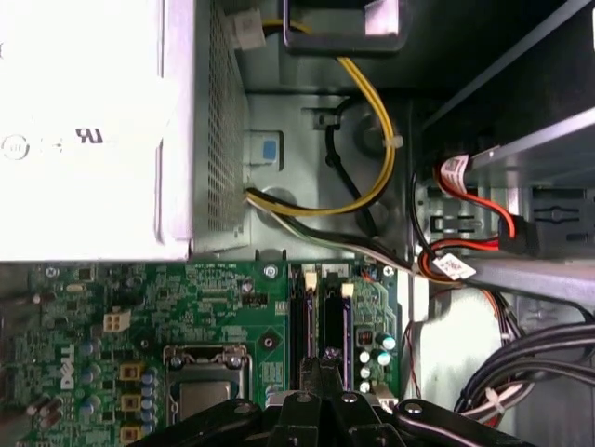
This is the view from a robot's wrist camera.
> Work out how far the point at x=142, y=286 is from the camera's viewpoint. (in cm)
It's about 22.4 cm away.
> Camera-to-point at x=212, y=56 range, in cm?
It's 11.1 cm away.
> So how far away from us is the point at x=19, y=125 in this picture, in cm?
Depth: 8.5 cm.
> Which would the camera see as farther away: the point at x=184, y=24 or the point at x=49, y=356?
Farther: the point at x=49, y=356
